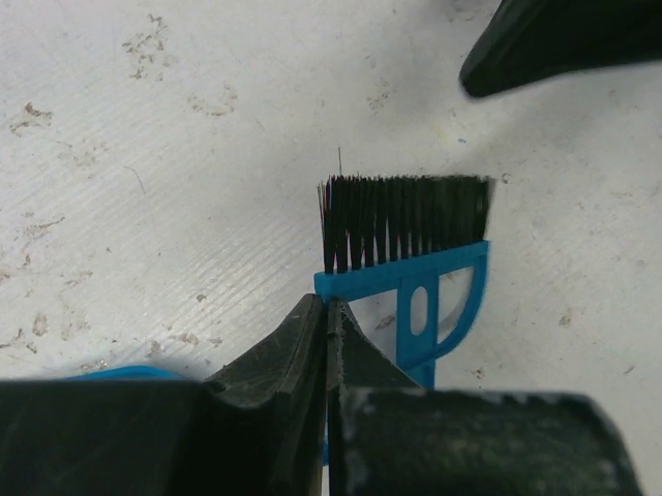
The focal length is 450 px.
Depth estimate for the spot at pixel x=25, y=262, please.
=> 22 centimeters
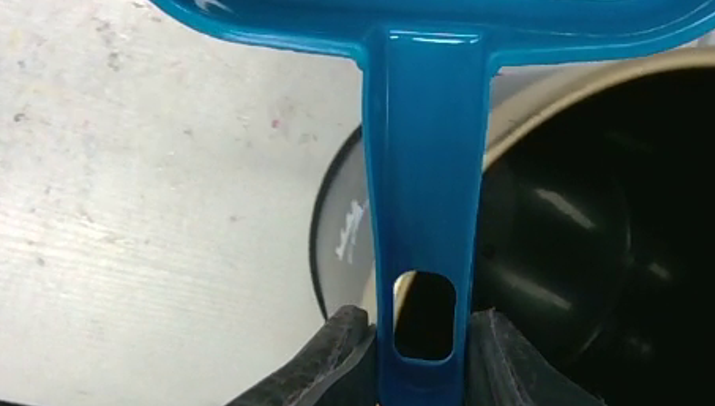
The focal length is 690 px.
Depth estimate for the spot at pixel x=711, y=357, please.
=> 35 centimeters
